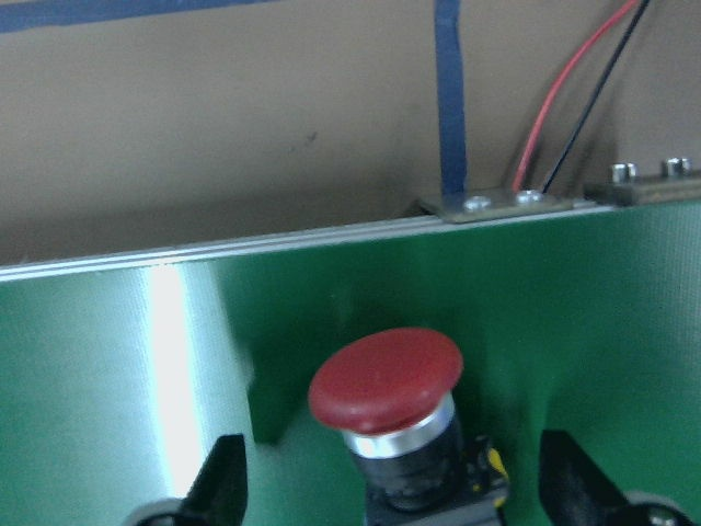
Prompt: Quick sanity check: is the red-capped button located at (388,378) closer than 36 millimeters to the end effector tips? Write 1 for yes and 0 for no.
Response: 0

